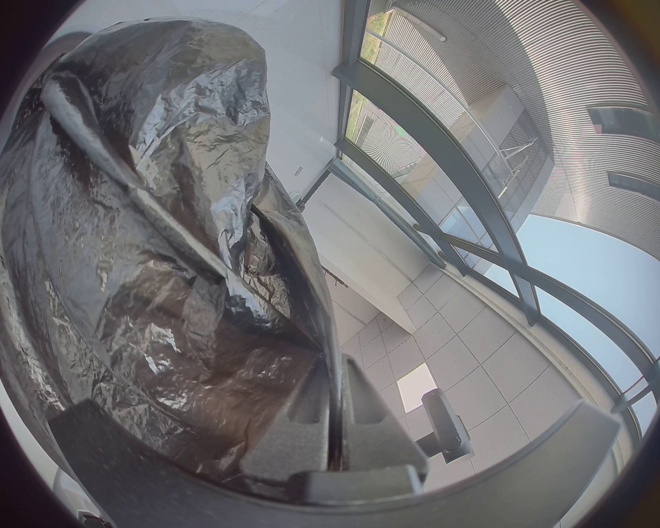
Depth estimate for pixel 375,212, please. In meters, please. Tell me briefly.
Around 3.21 m.
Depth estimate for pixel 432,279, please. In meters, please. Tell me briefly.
The camera is 3.44 m from pixel 432,279.
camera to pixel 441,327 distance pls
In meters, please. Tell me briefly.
That's 2.57 m.
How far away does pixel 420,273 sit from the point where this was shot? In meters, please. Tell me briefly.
The depth is 3.75 m.
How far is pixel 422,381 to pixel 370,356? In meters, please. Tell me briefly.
It's about 1.41 m.
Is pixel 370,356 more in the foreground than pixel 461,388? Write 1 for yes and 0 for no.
0
